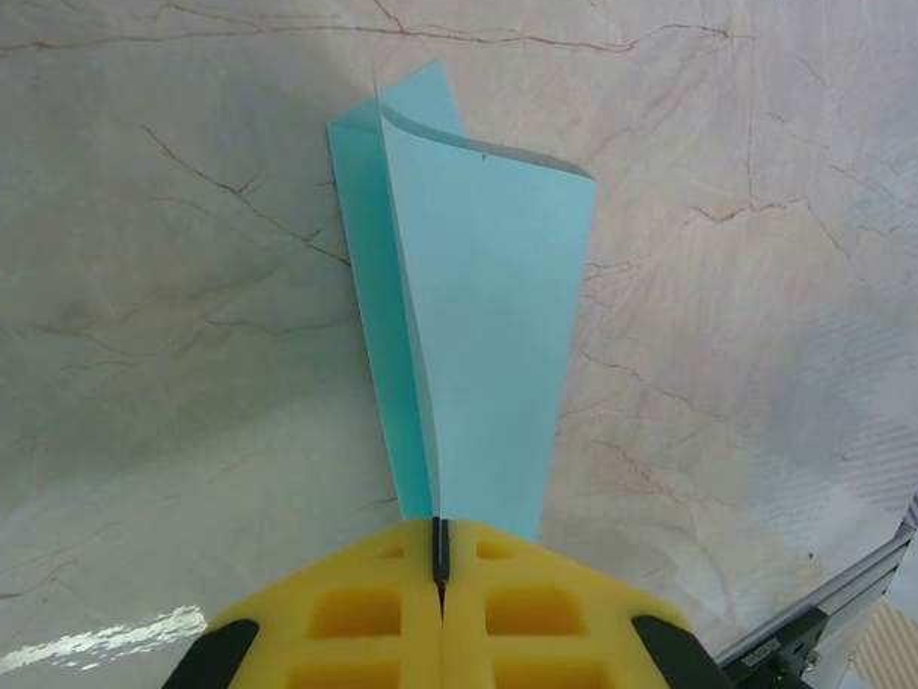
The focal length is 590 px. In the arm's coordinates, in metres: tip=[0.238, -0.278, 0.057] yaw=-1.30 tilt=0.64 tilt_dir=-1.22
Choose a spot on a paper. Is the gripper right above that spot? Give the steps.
Paper: at (468, 235)
Spot straight below the gripper: (325, 439)
Offset right in the image ~ 0.035 m
Offset up in the image ~ 0.038 m
Image right, in the arm's axes = (cos(yaw), sin(yaw)) = (cos(-1.30), sin(-1.30)) = (0.267, -0.964)
Image up, in the arm's axes = (-sin(yaw), cos(yaw)) = (0.964, 0.267)
Move = offset right * image right + offset up * image up = 0.035 * (0.267, -0.964) + 0.038 * (0.964, 0.267) = (0.046, -0.024) m
Goal = tip + move = (0.238, -0.278) + (0.046, -0.024) = (0.284, -0.302) m
Length of the move = sqrt(0.046**2 + (-0.024)**2) = 0.052 m
Lined up (within 0.02 m)? 0.052 >= 0.02, so no
